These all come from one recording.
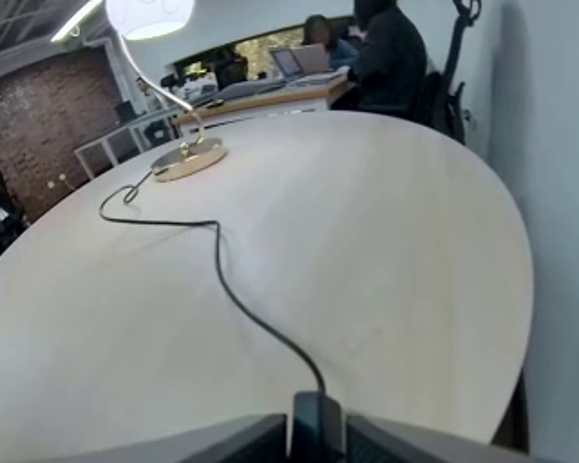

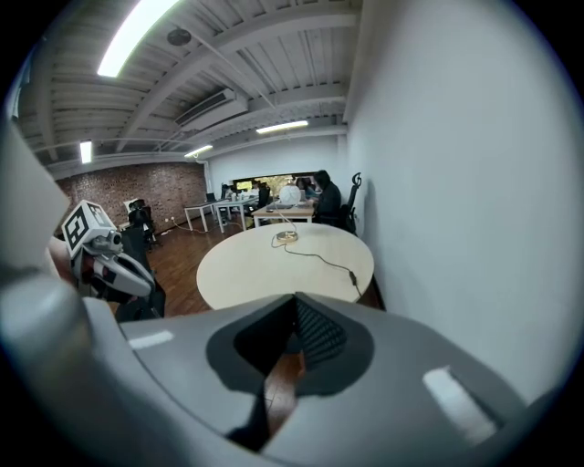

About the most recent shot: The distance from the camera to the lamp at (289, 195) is 0.761 meters.
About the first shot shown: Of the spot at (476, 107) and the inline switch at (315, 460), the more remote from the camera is the spot at (476, 107).
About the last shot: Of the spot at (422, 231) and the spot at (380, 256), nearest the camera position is the spot at (422, 231).
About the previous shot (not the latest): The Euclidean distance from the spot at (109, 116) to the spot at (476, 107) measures 5.902 meters.
